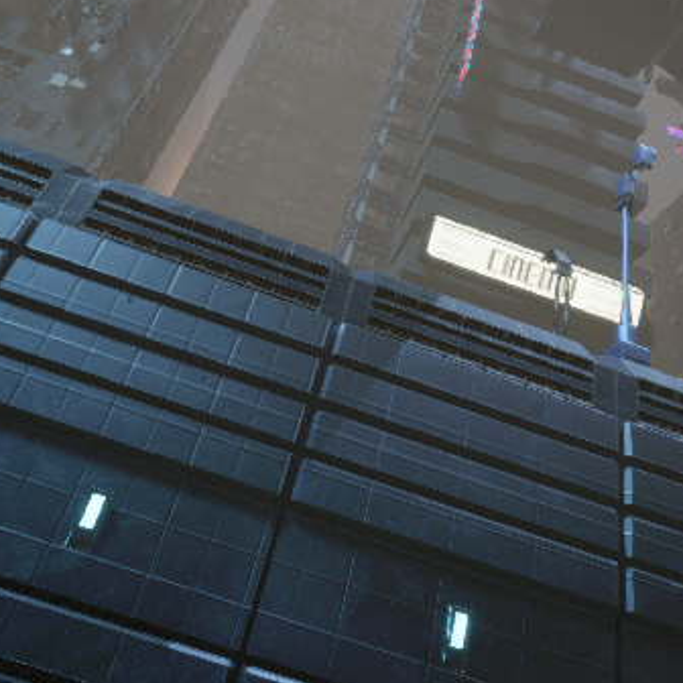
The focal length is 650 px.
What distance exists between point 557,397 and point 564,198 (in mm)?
22582

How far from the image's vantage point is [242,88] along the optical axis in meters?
68.9

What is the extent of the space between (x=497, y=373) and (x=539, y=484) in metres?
2.38

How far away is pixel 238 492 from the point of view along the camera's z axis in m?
10.8

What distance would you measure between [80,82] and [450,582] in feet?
102

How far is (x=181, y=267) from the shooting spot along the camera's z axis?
12186mm

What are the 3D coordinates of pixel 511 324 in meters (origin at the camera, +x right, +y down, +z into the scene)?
(3.77, -0.43, 14.61)

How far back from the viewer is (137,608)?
974 centimetres

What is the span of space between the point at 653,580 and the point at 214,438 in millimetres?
7992

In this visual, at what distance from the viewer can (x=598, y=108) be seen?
3702cm

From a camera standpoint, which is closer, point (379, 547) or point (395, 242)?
point (379, 547)

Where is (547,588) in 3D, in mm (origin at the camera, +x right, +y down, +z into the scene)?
(3430, 4077, 11312)

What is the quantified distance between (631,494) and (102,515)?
30.6ft

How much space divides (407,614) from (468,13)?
38.3 metres

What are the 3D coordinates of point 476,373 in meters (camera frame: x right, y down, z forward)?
(2.61, 0.57, 12.80)

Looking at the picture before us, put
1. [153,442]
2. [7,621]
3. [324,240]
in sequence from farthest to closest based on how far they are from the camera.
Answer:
[324,240]
[153,442]
[7,621]

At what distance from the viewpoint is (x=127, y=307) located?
454 inches

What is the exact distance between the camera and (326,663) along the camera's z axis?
1009 centimetres

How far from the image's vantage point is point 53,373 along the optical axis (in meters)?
10.8

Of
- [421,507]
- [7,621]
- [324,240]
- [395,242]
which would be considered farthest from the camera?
[324,240]

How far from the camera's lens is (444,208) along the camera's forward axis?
3047 cm
